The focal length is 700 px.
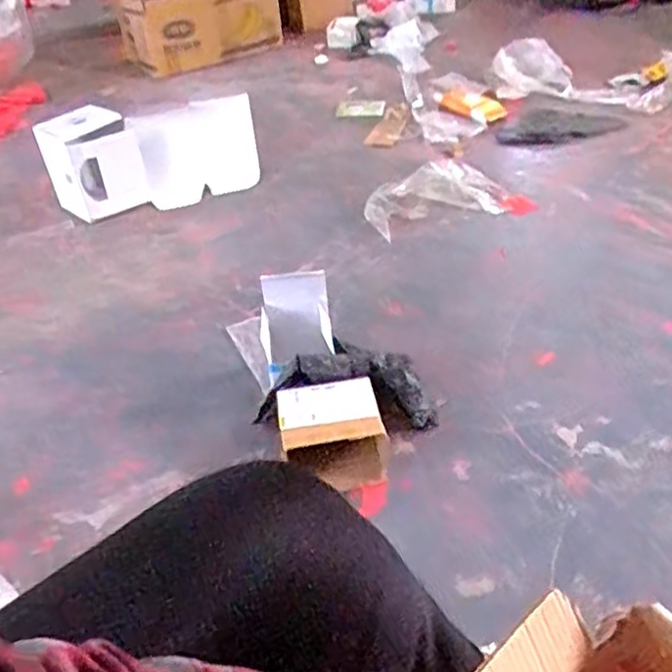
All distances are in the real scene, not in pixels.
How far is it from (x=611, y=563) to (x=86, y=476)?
2.274ft

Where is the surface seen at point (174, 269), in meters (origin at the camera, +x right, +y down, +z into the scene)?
(-0.310, -0.128, 1.341)

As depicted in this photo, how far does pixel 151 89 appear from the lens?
6.852 feet

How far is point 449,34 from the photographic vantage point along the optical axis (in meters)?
2.145

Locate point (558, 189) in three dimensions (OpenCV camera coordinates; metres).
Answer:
(0.465, -0.307, 1.464)

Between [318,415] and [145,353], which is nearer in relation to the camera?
[318,415]

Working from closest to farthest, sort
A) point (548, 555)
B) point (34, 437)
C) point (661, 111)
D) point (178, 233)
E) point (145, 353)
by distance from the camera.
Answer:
point (548, 555)
point (34, 437)
point (145, 353)
point (178, 233)
point (661, 111)

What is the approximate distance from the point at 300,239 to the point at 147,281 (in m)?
0.308

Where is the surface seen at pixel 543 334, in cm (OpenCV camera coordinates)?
(32.5, -0.3, 109.7)

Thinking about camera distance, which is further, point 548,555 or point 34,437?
point 34,437

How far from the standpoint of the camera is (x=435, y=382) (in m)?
1.025

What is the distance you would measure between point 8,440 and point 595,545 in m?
0.872

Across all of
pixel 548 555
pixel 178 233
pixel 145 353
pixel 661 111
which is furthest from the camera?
pixel 661 111

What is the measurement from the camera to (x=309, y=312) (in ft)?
3.466

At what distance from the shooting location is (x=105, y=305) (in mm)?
1323

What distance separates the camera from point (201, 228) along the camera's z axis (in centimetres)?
147.4

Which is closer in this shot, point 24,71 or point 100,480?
point 100,480

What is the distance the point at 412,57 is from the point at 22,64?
1.175 meters

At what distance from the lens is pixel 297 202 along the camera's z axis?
4.566 feet

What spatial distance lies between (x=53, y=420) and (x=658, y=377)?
92.6 centimetres

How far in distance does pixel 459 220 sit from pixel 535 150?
1.318ft

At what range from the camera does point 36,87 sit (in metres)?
2.217

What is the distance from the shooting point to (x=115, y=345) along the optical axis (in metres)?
1.238
